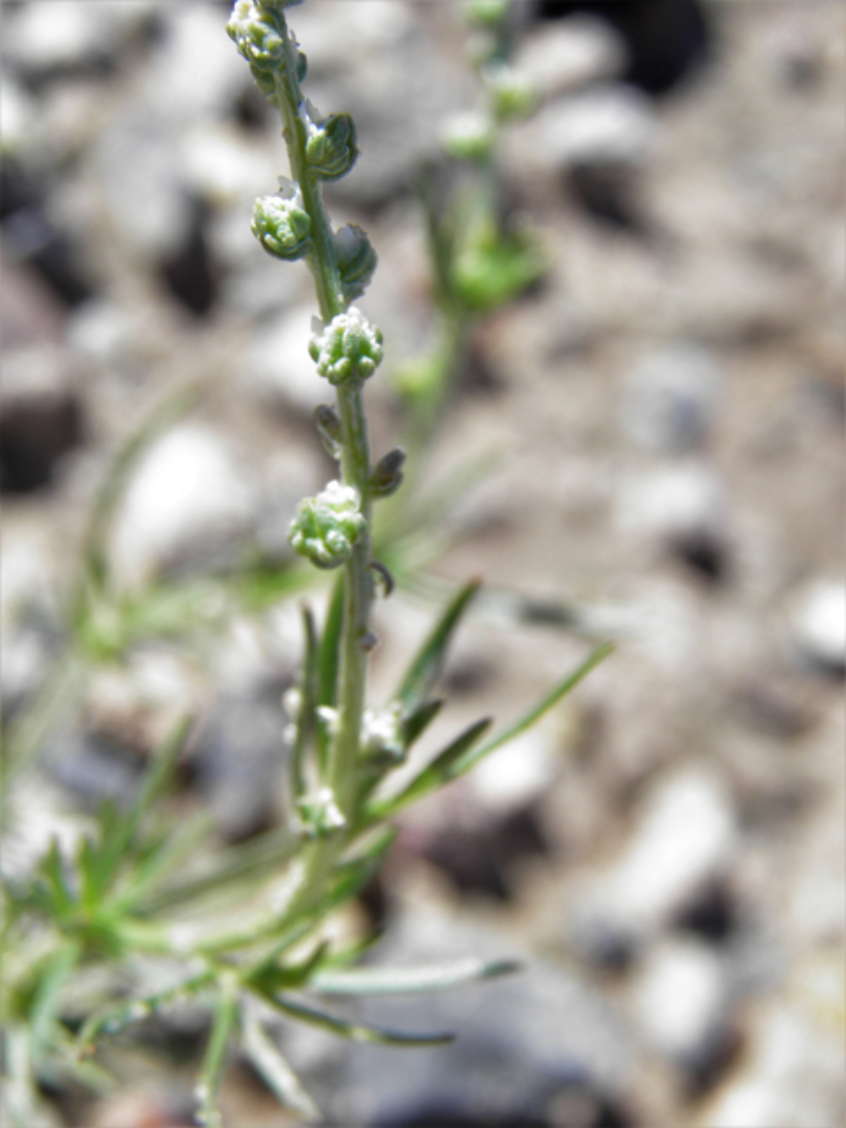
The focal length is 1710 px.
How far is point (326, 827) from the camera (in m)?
0.126
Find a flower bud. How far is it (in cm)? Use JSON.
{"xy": [328, 526], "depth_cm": 10.3}
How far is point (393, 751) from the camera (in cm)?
12.3
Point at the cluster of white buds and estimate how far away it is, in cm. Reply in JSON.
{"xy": [282, 222], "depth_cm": 9.8}
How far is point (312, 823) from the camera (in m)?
0.127
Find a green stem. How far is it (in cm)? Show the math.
Position in the image: (353, 459)
Endpoints: (289, 36), (318, 868)
Size in pixels = √((318 - 289)² + (868 - 36)²) = 833 px
Actual size ≈ 5.2 cm
Distance = focal length · actual size / size in pixels = 1710 · 5.2 / 833 = 10.7 cm
